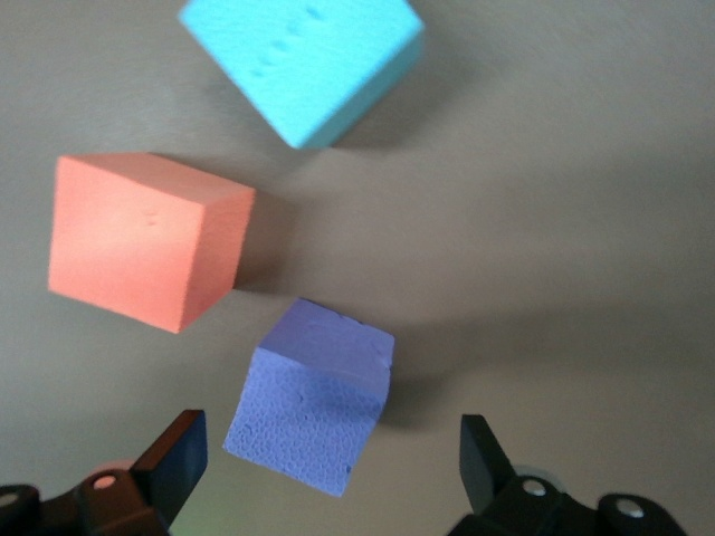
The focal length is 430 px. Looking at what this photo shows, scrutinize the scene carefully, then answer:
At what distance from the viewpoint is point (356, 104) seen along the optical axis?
0.165 meters

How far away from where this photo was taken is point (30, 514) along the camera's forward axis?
97 millimetres

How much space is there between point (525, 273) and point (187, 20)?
0.178 m

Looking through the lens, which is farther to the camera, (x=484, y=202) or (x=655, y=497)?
(x=655, y=497)

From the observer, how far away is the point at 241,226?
0.723 ft

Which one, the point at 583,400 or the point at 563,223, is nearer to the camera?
the point at 563,223

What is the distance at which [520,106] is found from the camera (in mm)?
193

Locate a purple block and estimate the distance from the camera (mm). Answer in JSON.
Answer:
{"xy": [312, 396], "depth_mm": 185}

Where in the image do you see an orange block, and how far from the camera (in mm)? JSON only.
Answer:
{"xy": [145, 240], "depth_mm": 172}

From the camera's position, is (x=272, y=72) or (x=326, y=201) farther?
(x=326, y=201)

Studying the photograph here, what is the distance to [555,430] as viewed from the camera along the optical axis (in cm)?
23.7

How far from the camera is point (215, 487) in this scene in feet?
0.927

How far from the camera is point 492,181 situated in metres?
0.204

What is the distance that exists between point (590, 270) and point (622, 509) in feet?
0.452

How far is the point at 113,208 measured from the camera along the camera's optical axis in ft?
0.557

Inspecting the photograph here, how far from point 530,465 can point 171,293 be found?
0.213 meters

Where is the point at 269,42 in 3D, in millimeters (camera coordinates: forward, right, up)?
(144, -30, 77)

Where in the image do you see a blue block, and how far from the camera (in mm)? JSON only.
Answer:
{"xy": [303, 63], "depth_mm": 144}

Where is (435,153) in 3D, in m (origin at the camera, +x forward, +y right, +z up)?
(0.204, 0.035, 0.056)

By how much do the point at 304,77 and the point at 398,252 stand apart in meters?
0.101
